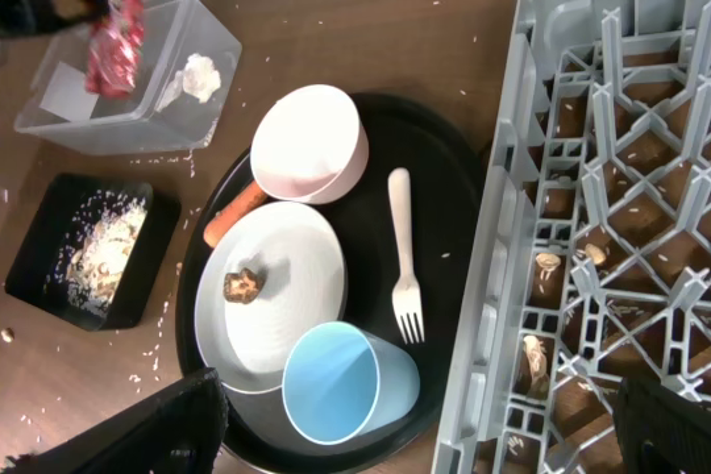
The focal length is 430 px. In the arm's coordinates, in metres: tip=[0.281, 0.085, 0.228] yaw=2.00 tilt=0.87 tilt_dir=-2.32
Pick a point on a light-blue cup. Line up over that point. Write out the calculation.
Light-blue cup: at (352, 381)
Going straight down, the gripper lands at: (552, 395)
Gap right in the picture ≈ -0.153 m
Gap up in the picture ≈ 0.010 m
Picture right, in the arm's axes = (cos(yaw), sin(yaw)) = (cos(2.00), sin(2.00)) = (-0.416, 0.909)
Picture up, in the arm's axes = (-sin(yaw), cos(yaw)) = (-0.909, -0.416)
Move = gap right * picture right + gap up * picture up = -0.153 * (-0.416, 0.909) + 0.010 * (-0.909, -0.416) = (0.055, -0.143) m
New position = tip + move = (0.281, 0.085) + (0.055, -0.143) = (0.336, -0.058) m
Length of the move = sqrt(0.055^2 + (-0.143)^2) = 0.153 m
Already lined up (within 0.02 m)? 0.153 >= 0.02, so no
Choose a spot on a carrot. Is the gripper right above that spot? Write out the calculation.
Carrot: at (231, 212)
Going straight down, the gripper lands at: (552, 395)
Gap right in the picture ≈ -0.314 m
Gap up in the picture ≈ 0.183 m
Picture right, in the arm's axes = (cos(yaw), sin(yaw)) = (cos(2.00), sin(2.00)) = (-0.416, 0.909)
Picture up, in the arm's axes = (-sin(yaw), cos(yaw)) = (-0.909, -0.416)
Move = gap right * picture right + gap up * picture up = -0.314 * (-0.416, 0.909) + 0.183 * (-0.909, -0.416) = (-0.036, -0.362) m
New position = tip + move = (0.281, 0.085) + (-0.036, -0.362) = (0.245, -0.277) m
Length of the move = sqrt((-0.036)^2 + (-0.362)^2) = 0.364 m
Lined up (within 0.02 m)? 0.364 >= 0.02, so no
